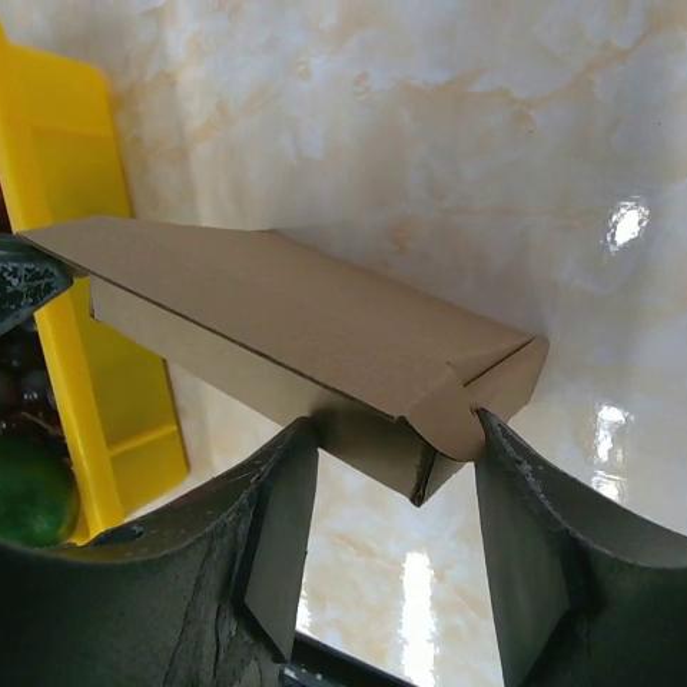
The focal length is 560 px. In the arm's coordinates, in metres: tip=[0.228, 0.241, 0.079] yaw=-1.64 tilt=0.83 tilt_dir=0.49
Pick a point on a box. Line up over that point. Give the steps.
Box: pixel (294, 329)
Where the gripper would land: (396, 424)
Gap right in the picture: about -0.019 m
Gap up in the picture: about 0.027 m
Picture right, in the arm's axes = (cos(yaw), sin(yaw)) = (cos(-1.64), sin(-1.64)) = (-0.069, -0.998)
Picture up, in the arm's axes = (-sin(yaw), cos(yaw)) = (0.998, -0.069)
Move = gap right * picture right + gap up * picture up = -0.019 * (-0.069, -0.998) + 0.027 * (0.998, -0.069) = (0.028, 0.017) m
New position = tip + move = (0.228, 0.241) + (0.028, 0.017) = (0.256, 0.258) m
Length of the move = sqrt(0.028^2 + 0.017^2) = 0.033 m
Lined up to begin with (within 0.02 m)? 0.033 >= 0.02, so no
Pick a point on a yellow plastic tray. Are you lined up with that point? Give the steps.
Yellow plastic tray: pixel (36, 103)
Where the gripper would land: (396, 424)
Gap right in the picture: about -0.194 m
Gap up in the picture: about 0.105 m
Picture right, in the arm's axes = (cos(yaw), sin(yaw)) = (cos(-1.64), sin(-1.64)) = (-0.069, -0.998)
Picture up, in the arm's axes = (-sin(yaw), cos(yaw)) = (0.998, -0.069)
Move = gap right * picture right + gap up * picture up = -0.194 * (-0.069, -0.998) + 0.105 * (0.998, -0.069) = (0.118, 0.186) m
New position = tip + move = (0.228, 0.241) + (0.118, 0.186) = (0.346, 0.427) m
Length of the move = sqrt(0.118^2 + 0.186^2) = 0.220 m
Lined up (within 0.02 m)? 0.220 >= 0.02, so no
